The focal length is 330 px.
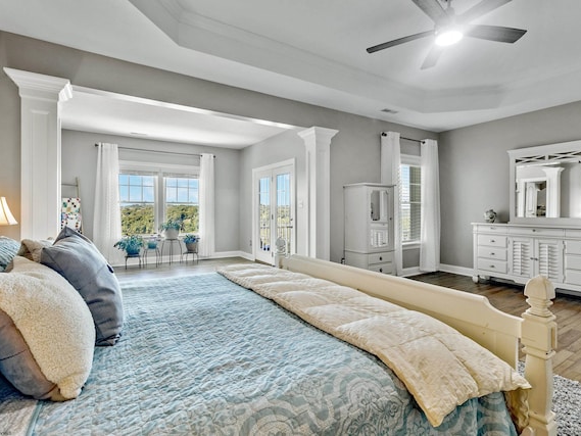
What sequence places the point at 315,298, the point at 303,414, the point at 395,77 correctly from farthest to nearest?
the point at 395,77 → the point at 315,298 → the point at 303,414

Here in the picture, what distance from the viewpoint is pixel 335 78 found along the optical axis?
379cm

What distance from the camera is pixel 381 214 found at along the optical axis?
4.71 m

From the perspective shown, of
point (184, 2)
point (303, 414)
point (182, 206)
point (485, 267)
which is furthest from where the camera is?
point (182, 206)

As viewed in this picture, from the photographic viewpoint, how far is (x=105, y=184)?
20.0ft

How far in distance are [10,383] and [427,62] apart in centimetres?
357

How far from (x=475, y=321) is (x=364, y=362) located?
59 cm

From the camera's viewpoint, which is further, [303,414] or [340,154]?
[340,154]

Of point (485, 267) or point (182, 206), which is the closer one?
point (485, 267)

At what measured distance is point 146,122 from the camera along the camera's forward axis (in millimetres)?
5277

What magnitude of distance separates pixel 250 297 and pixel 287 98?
3.11 m

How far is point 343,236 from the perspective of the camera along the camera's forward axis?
15.7 ft

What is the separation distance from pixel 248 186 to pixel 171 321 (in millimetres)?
5819

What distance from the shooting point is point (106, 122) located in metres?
5.29

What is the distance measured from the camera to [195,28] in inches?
116

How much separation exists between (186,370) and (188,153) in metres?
6.47

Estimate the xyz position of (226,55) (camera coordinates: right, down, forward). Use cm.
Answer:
(-61, -154, 309)

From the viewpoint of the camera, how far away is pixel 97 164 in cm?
606

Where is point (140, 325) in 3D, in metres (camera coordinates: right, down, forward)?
(-0.64, 0.46, 1.40)

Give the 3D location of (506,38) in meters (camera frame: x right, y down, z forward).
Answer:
(1.68, -1.39, 2.51)

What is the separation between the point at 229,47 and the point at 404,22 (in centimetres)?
164

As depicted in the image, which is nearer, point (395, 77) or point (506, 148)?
point (395, 77)

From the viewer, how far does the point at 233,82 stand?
364 cm
